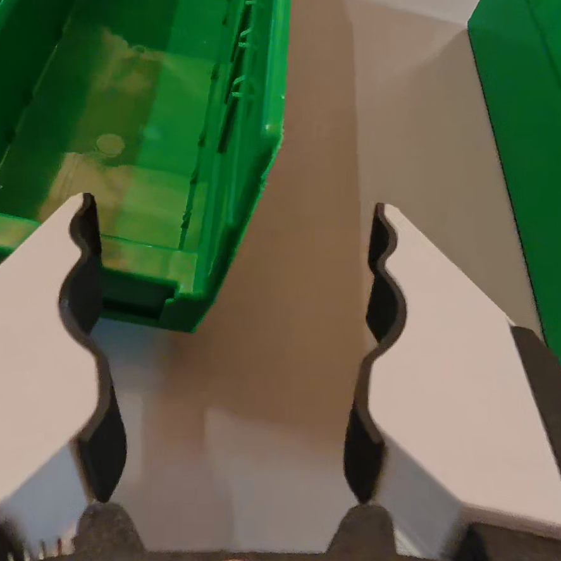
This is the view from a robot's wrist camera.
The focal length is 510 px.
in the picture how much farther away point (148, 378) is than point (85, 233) About 6.3 centimeters
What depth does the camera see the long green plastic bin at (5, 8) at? About 17.1 centimeters
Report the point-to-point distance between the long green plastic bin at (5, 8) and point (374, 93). About 19.0 centimeters
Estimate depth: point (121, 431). About 8.4 centimeters
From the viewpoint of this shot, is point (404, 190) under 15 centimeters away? No
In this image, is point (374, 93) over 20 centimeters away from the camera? Yes
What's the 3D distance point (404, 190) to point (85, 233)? About 18.1 centimeters
